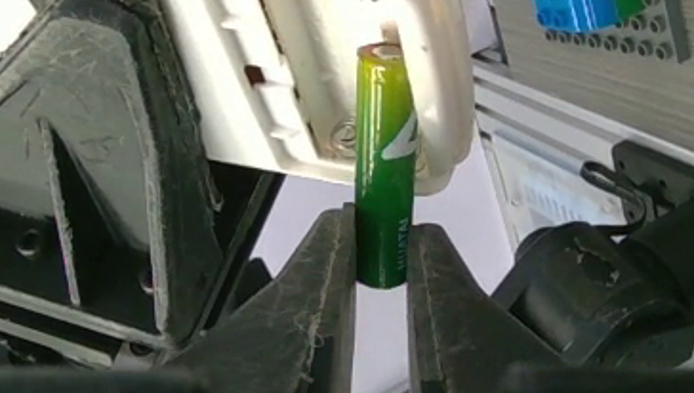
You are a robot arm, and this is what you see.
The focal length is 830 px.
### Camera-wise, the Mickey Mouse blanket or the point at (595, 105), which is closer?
Not in frame.

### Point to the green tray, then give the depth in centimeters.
No green tray in view.

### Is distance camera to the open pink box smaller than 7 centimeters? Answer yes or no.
No open pink box in this image.

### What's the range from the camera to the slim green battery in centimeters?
12.7 centimeters.

